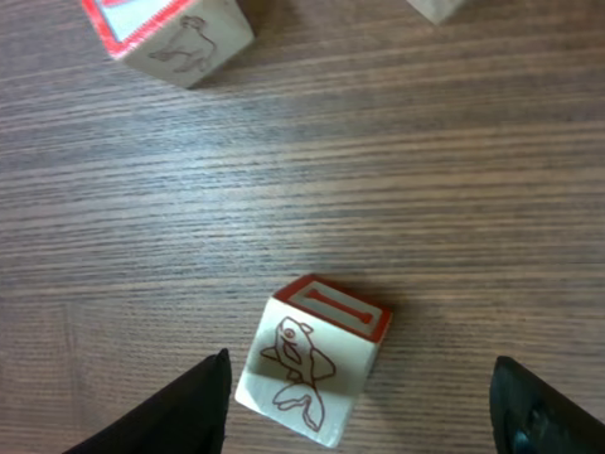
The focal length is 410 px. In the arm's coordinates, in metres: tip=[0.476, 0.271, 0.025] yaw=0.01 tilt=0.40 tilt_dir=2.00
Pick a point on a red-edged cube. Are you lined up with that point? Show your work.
Red-edged cube: pixel (320, 360)
Going straight down, the gripper lands at: (360, 373)
Gap right in the picture ≈ -0.010 m
Gap up in the picture ≈ 0.003 m
Picture right, in the arm's axes = (cos(yaw), sin(yaw)) = (cos(0.01), sin(0.01)) = (1.000, 0.010)
Picture up, in the arm's axes = (-sin(yaw), cos(yaw)) = (-0.010, 1.000)
Move = gap right × picture right + gap up × picture up = -0.010 × (1.000, 0.010) + 0.003 × (-0.010, 1.000) = (-0.010, 0.003) m
Goal = tip + move = (0.476, 0.271) + (-0.010, 0.003) = (0.466, 0.274) m
Distance to move = √((-0.010)² + 0.003²) = 0.010 m
Lined up (within 0.02 m)? 0.010 < 0.02, so yes
